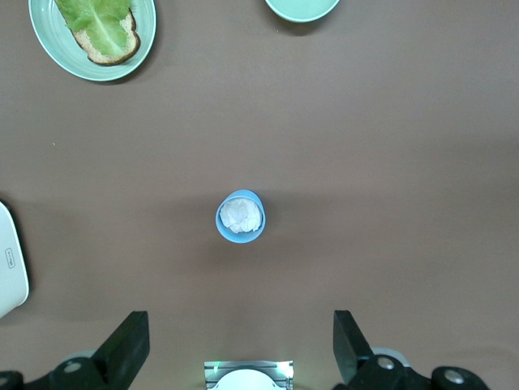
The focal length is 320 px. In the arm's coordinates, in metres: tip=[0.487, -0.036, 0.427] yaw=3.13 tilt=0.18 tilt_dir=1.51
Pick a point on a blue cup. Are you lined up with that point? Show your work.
Blue cup: at (244, 237)
Spot straight below the gripper: (258, 170)
Error right in the picture ≈ -0.023 m
Error up in the picture ≈ -0.094 m
Picture right, in the arm's axes = (cos(yaw), sin(yaw)) = (cos(3.13), sin(3.13)) = (-1.000, 0.012)
Picture up, in the arm's axes = (-sin(yaw), cos(yaw)) = (-0.012, -1.000)
Move = error right × picture right + error up × picture up = -0.023 × (-1.000, 0.012) + (-0.094) × (-0.012, -1.000) = (0.024, 0.094) m
New position = tip + move = (0.487, -0.036) + (0.024, 0.094) = (0.511, 0.058) m
Length of the move = √(0.024² + 0.094²) = 0.097 m
Lined up (within 0.02 m)? 0.097 ≥ 0.02, so no
